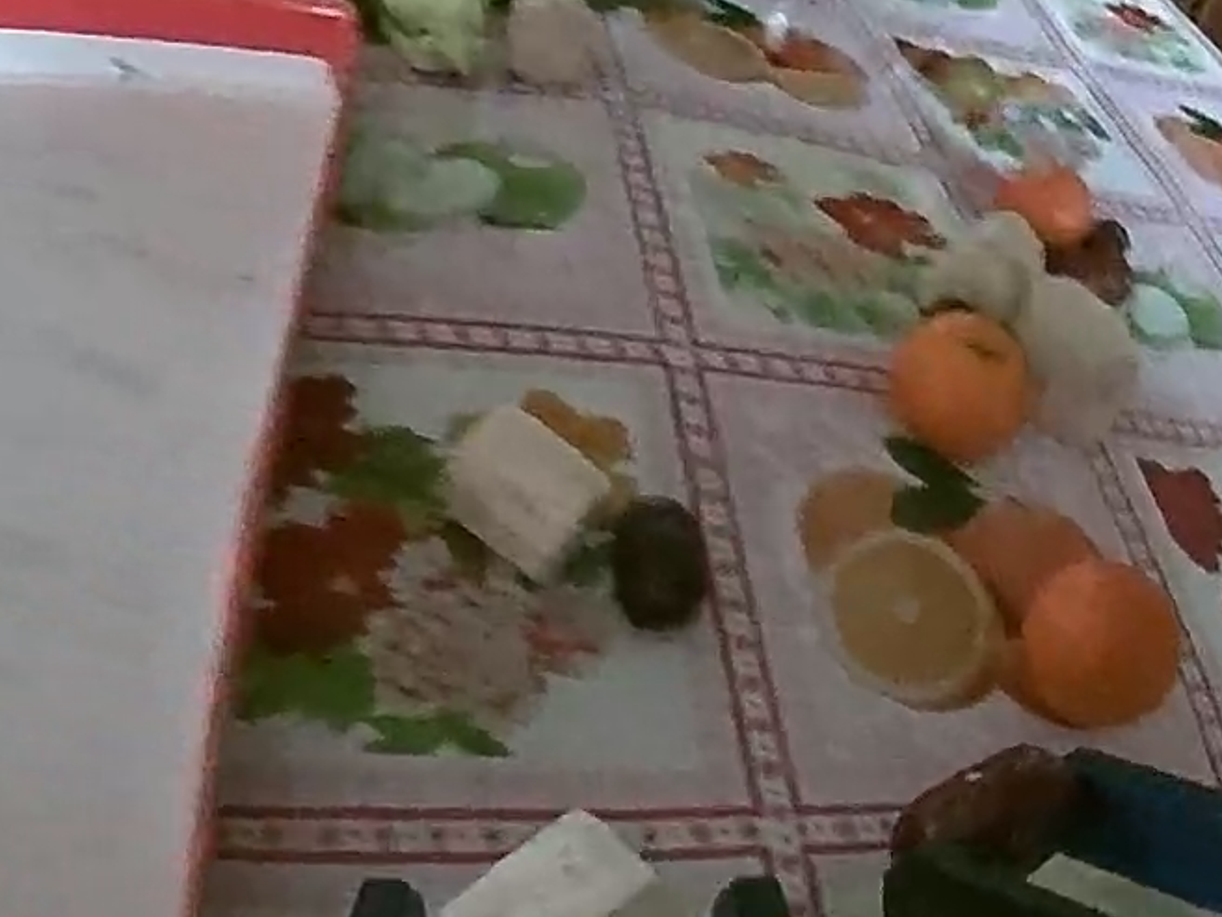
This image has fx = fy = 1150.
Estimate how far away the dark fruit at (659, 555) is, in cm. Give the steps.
Actual span: about 2.6 cm
Endpoints: (657, 498), (663, 628)
Span in the image = sqrt((663 - 657)^2 + (628 - 498)^2) = 130 px
Distance from the camera = focal length * actual span / span in the image = 1150 * 2.6 / 130 = 23.0 cm
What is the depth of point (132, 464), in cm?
21.8
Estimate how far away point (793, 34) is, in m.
0.407
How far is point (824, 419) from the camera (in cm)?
27.2
